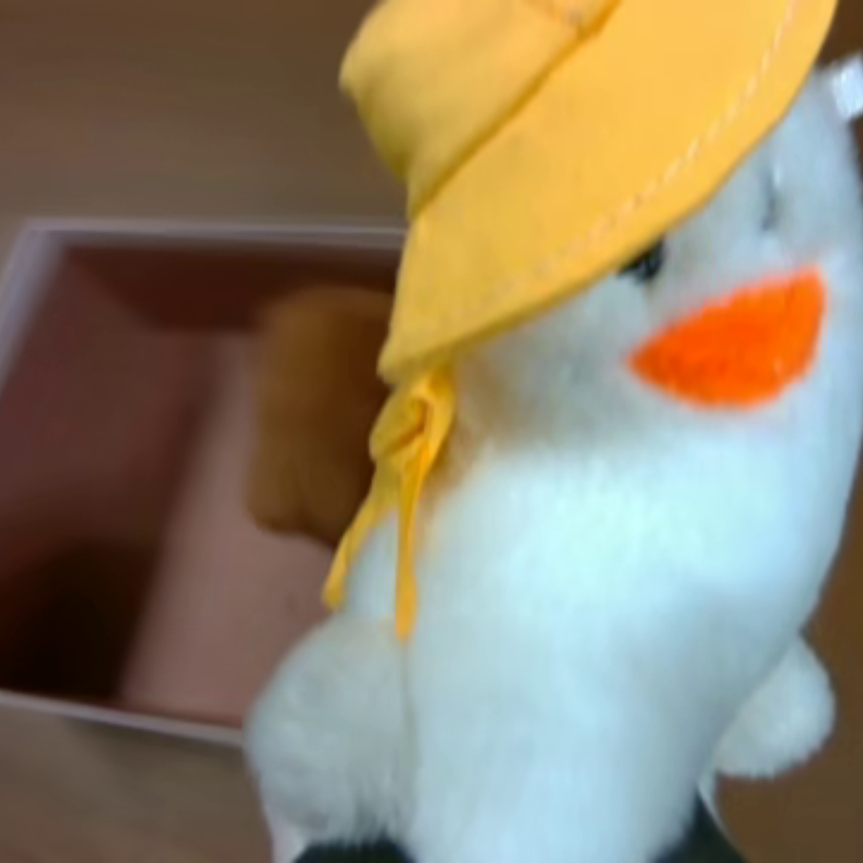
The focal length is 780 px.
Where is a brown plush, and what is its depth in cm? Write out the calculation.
Pixel: (322, 391)
Endpoints: (309, 536), (329, 285)
Apparent size = √((329 - 309)² + (536 - 285)²) = 252 px
True size ≈ 10.3 cm
Distance = focal length × true size / apparent size = 780 × 10.3 / 252 = 31.9 cm
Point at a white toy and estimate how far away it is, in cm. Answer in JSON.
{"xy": [593, 674], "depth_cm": 7.2}
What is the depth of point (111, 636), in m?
0.354
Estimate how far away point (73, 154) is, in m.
0.479
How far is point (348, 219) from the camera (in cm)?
43.1
